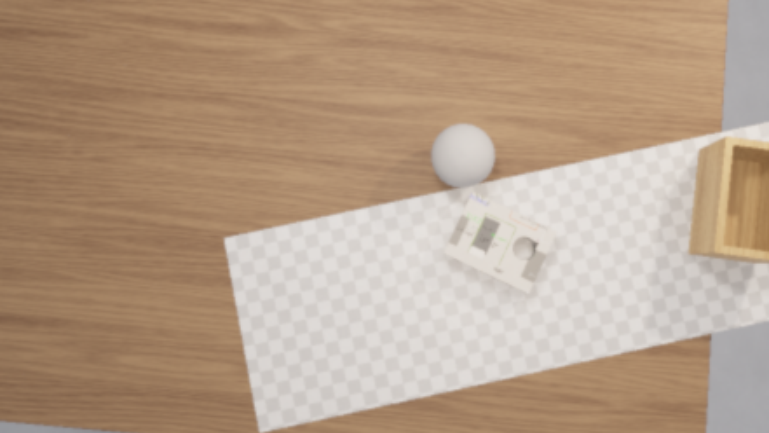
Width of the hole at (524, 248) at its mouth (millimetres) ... 25
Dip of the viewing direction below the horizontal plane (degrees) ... 83
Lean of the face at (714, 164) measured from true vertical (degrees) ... 0
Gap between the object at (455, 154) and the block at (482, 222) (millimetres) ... 6
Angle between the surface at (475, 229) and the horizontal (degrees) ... 0
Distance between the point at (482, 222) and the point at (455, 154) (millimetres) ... 81
